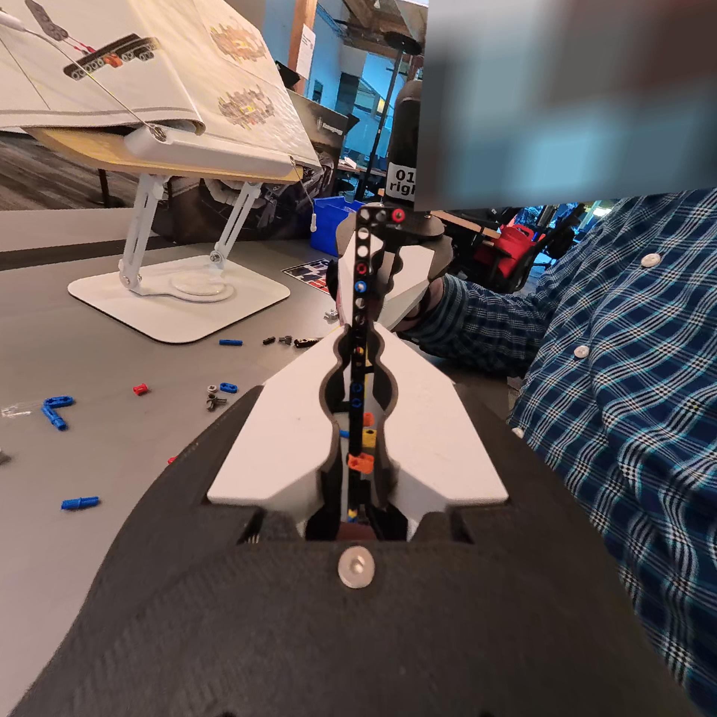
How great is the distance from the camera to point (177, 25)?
0.290m

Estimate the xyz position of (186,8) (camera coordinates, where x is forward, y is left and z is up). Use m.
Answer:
(0.308, 0.176, 0.359)

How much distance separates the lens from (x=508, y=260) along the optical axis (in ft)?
6.622

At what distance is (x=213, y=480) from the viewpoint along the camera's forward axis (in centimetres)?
6.7

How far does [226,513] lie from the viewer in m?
0.061

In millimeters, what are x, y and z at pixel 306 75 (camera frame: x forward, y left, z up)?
(3839, 660, 3610)

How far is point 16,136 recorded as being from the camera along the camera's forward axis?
10.456ft

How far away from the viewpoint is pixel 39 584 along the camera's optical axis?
0.146m

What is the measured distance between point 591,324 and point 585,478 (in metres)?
0.122

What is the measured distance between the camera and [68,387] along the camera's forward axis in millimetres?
236

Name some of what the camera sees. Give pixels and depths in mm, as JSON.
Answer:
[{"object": "orange connector", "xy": [360, 462], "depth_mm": 136}, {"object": "red bush", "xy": [140, 389], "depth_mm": 246}, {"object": "grey table", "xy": [97, 360], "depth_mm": 265}, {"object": "white book stand", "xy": [178, 295], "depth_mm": 369}, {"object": "long black holed beam", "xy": [360, 302], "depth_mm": 134}]

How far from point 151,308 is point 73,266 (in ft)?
0.451

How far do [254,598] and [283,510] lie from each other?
0.063 feet

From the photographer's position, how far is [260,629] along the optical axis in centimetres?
4.3

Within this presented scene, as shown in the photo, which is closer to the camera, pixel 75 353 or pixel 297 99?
pixel 75 353

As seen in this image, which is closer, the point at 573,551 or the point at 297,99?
the point at 573,551

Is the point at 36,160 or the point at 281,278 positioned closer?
the point at 281,278

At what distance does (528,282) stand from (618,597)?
16.220 feet
